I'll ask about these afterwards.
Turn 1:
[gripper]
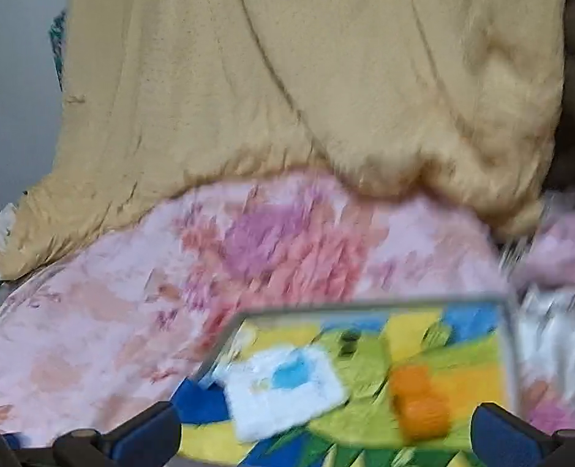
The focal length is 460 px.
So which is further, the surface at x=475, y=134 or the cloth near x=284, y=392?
I think the surface at x=475, y=134.
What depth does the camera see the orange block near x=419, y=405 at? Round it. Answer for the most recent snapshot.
The orange block near x=419, y=405 sits about 37 cm away.
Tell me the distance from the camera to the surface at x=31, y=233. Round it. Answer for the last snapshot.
Depth: 82 cm.
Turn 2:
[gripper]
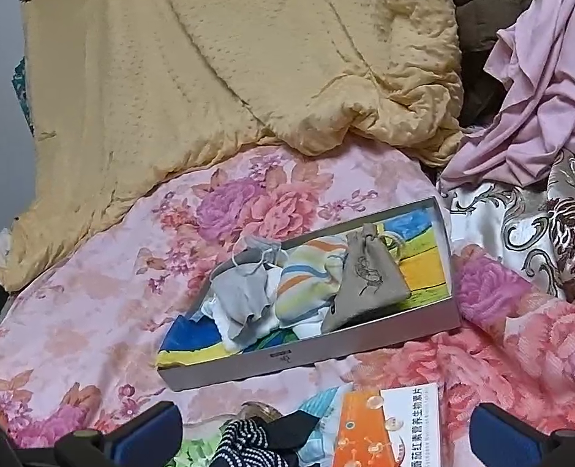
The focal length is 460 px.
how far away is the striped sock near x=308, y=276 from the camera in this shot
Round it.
About 53 cm from the camera.
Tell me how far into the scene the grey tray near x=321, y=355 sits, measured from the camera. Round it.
About 46 cm.
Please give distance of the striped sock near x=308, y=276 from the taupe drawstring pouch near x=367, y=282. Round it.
That's roughly 9 cm.
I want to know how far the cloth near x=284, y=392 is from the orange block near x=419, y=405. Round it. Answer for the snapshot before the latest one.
It's about 15 cm.
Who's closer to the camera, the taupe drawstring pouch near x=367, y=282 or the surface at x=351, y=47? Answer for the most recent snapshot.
The nearer one is the taupe drawstring pouch near x=367, y=282.
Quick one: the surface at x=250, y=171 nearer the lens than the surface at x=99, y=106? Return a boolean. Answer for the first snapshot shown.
True
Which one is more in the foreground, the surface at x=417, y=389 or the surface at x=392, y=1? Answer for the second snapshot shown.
Should be the surface at x=417, y=389.
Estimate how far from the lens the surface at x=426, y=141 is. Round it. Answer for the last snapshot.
78 cm, roughly.
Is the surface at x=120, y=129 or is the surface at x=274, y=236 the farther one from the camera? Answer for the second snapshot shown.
The surface at x=120, y=129, by depth.
